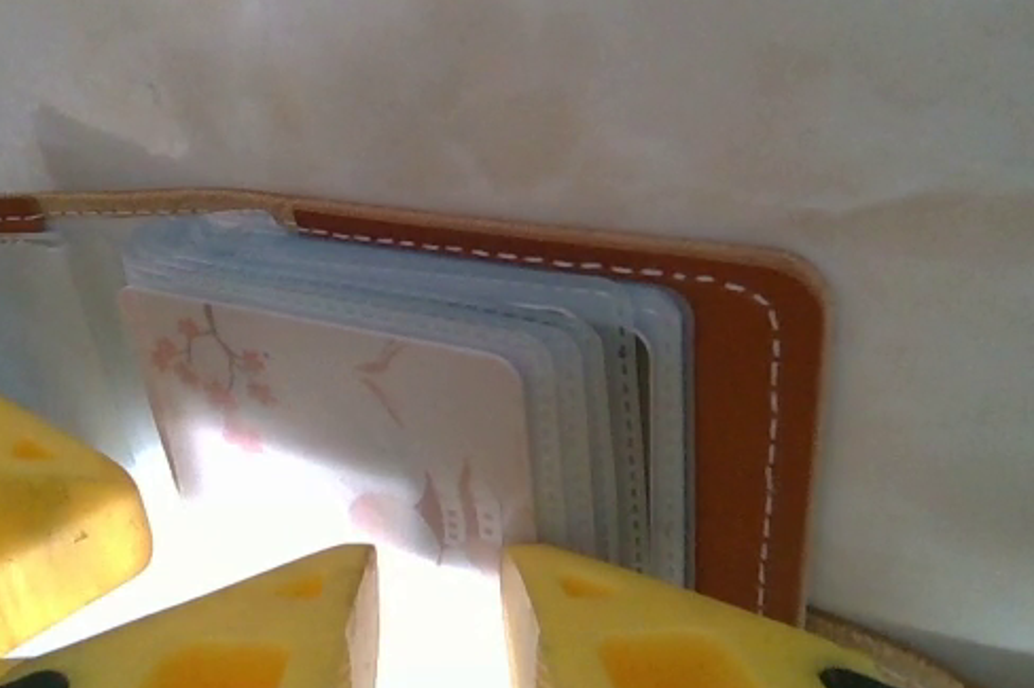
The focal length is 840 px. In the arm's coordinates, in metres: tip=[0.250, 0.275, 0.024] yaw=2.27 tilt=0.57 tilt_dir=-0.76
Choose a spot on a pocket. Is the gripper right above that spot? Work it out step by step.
Pocket: at (335, 407)
Going straight down, the gripper lands at: (451, 576)
Offset right in the image: about -0.014 m
Offset up in the image: about 0.019 m
Image right, in the arm's axes = (cos(yaw), sin(yaw)) = (cos(2.27), sin(2.27)) = (-0.644, 0.765)
Image up, in the arm's axes = (-sin(yaw), cos(yaw)) = (-0.765, -0.644)
Move = offset right * image right + offset up * image up = -0.014 * (-0.644, 0.765) + 0.019 * (-0.765, -0.644) = (-0.006, -0.023) m
Target = tip + move = (0.250, 0.275) + (-0.006, -0.023) = (0.244, 0.252) m
Length of the move = sqrt((-0.006)^2 + (-0.023)^2) = 0.024 m
Lined up (within 0.02 m)? 0.024 >= 0.02, so no
